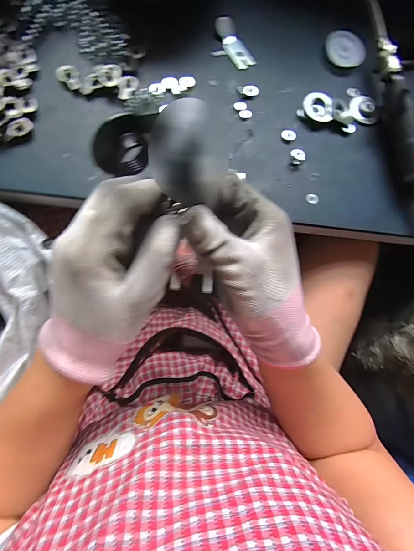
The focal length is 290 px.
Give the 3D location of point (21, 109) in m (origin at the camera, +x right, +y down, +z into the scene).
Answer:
(-0.196, -0.175, 0.300)

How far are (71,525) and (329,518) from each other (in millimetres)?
161

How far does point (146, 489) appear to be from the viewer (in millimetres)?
184

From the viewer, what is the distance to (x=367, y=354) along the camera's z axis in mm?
510

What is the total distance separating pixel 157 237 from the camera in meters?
0.173

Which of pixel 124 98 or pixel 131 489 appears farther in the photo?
pixel 124 98

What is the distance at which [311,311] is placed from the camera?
41.3 centimetres

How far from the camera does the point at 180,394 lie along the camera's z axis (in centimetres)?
33.6

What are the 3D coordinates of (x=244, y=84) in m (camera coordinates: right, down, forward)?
(0.046, -0.239, 0.355)

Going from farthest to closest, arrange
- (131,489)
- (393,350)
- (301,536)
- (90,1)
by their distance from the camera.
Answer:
(393,350) > (90,1) > (131,489) > (301,536)

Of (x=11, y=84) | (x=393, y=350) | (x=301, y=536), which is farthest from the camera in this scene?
(x=393, y=350)

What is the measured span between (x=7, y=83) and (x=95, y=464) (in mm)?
370

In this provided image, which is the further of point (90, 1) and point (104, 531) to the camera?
point (90, 1)

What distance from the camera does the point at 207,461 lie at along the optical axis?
0.689ft

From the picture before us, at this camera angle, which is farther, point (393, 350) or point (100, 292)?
point (393, 350)

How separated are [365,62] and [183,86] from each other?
0.252 metres

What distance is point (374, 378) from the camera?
0.506 meters

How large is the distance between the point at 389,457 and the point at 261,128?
1.273 ft

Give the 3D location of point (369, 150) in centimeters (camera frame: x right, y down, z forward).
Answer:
(21.5, -16.7, 37.8)

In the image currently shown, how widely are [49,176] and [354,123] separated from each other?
1.263ft

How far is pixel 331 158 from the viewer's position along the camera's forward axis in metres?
0.370

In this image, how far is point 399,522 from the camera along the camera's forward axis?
20.1 cm

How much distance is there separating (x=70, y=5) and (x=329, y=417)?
0.518 m
